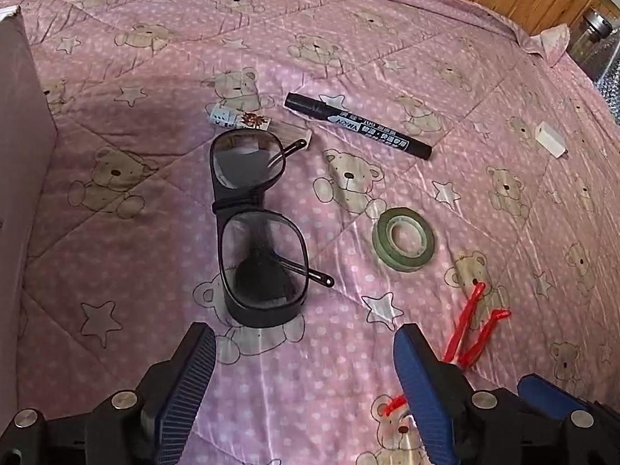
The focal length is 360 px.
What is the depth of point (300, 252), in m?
0.229
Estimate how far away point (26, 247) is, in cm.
17.9
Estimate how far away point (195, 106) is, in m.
0.265
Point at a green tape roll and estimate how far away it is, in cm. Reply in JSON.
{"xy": [402, 261], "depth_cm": 23.8}
